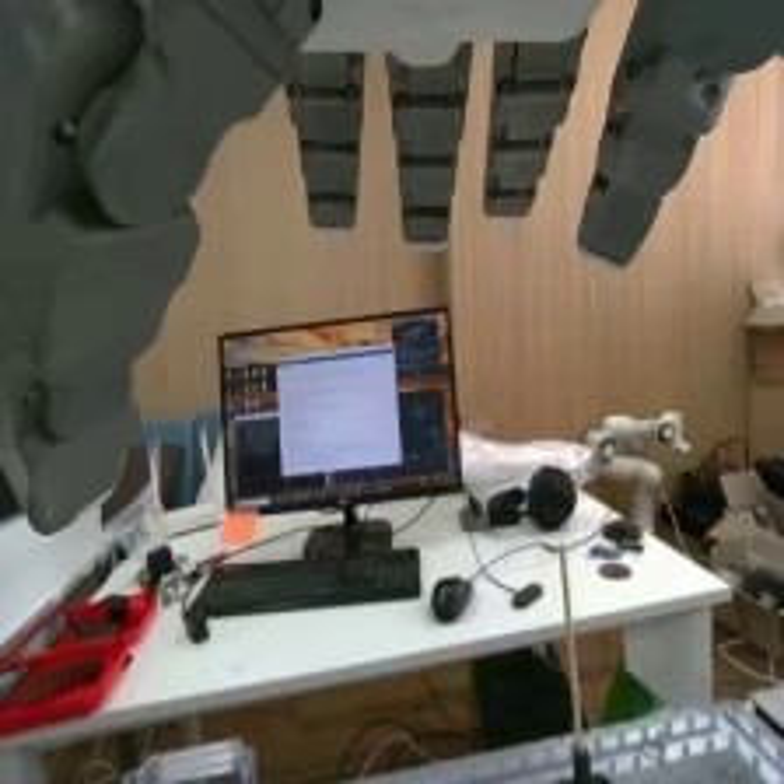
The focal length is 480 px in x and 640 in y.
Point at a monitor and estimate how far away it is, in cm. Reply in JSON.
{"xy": [344, 411], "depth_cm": 107.8}
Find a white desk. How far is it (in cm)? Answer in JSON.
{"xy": [376, 652], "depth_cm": 73.7}
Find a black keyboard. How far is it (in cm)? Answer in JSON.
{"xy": [306, 586], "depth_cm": 92.1}
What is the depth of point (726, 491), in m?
2.314
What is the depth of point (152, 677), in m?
0.733
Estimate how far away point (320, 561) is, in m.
1.006
